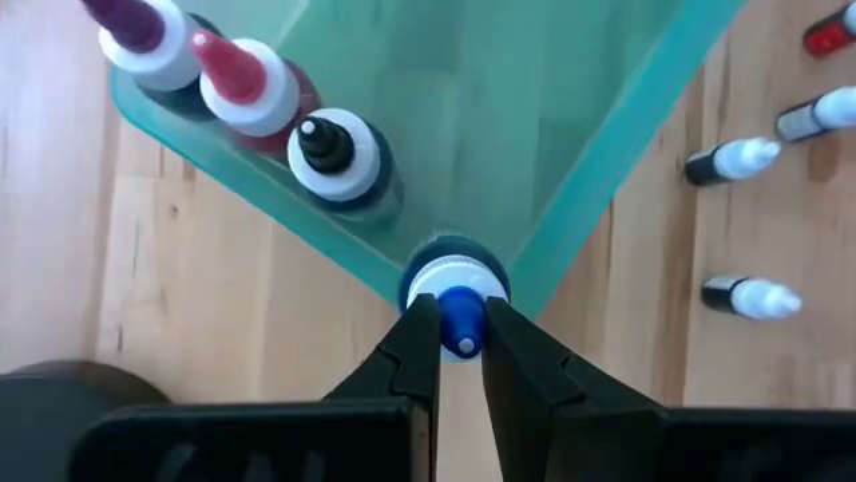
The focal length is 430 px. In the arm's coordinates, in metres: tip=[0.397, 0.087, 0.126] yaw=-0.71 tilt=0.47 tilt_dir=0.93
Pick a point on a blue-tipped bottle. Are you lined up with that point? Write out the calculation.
Blue-tipped bottle: pixel (458, 293)
Spot straight below the gripper: (470, 321)
Gap right in the picture: about -0.003 m
Gap up in the picture: about 0.007 m
Picture right, in the arm's axes = (cos(yaw), sin(yaw)) = (cos(-0.71), sin(-0.71)) = (0.758, -0.652)
Picture up, in the arm's axes = (-sin(yaw), cos(yaw)) = (0.652, 0.758)
Move = gap right * picture right + gap up * picture up = -0.003 * (0.758, -0.652) + 0.007 * (0.652, 0.758) = (0.002, 0.007) m
Target = tip + move = (0.397, 0.087) + (0.002, 0.007) = (0.399, 0.094) m
Distance to move = sqrt(0.002^2 + 0.007^2) = 0.007 m
Lined up (within 0.02 m)? 0.007 < 0.02, so yes
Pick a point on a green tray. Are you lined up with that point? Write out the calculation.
Green tray: pixel (535, 122)
Spot straight below the gripper: (470, 321)
Gap right in the picture: about 0.042 m
Gap up in the picture: about 0.099 m
Picture right, in the arm's axes = (cos(yaw), sin(yaw)) = (cos(-0.71), sin(-0.71)) = (0.758, -0.652)
Picture up, in the arm's axes = (-sin(yaw), cos(yaw)) = (0.652, 0.758)
Move = gap right * picture right + gap up * picture up = 0.042 * (0.758, -0.652) + 0.099 * (0.652, 0.758) = (0.096, 0.048) m
Target = tip + move = (0.397, 0.087) + (0.096, 0.048) = (0.493, 0.135) m
Distance to move = sqrt(0.096^2 + 0.048^2) = 0.107 m
Lined up (within 0.02 m)? 0.107 >= 0.02, so no
